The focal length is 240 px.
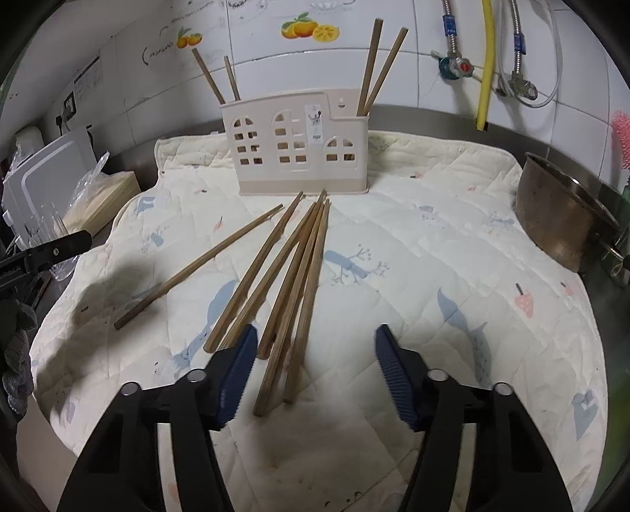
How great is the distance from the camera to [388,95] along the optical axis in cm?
32.8

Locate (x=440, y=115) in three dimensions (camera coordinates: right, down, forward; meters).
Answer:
(0.216, -0.260, 0.313)

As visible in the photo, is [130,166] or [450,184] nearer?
[450,184]

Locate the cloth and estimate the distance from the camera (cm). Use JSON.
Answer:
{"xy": [394, 244], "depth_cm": 23.1}

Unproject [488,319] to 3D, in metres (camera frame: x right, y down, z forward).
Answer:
(0.138, 0.041, 0.153)

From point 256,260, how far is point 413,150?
0.320 metres

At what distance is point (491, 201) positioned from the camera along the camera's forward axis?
0.291 meters

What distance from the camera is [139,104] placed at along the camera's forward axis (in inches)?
14.41

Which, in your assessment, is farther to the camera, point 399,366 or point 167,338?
point 167,338

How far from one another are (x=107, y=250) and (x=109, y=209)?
0.199 metres

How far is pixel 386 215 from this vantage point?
0.893 feet

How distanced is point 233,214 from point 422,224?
0.776ft

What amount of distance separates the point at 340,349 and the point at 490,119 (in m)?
0.476

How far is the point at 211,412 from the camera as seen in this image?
59 mm

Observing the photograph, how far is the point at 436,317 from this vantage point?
6.41 inches

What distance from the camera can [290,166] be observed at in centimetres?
29.9

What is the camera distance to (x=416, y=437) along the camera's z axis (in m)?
0.103

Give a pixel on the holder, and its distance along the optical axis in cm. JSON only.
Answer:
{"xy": [295, 150], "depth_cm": 28.2}

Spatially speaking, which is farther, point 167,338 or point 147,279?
point 147,279
